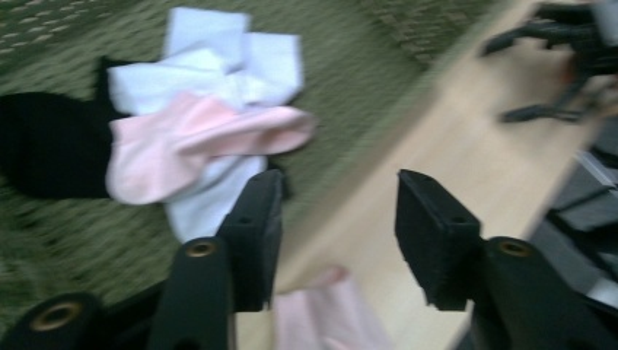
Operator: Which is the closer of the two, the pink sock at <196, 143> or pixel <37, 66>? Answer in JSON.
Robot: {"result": "pink sock at <196, 143>"}
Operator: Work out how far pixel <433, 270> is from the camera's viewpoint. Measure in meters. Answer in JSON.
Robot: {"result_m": 0.076}
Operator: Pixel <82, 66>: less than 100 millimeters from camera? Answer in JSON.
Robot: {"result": false}
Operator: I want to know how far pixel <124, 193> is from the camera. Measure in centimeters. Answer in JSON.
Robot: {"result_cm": 20.7}
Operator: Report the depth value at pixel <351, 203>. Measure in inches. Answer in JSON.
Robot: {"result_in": 11.8}
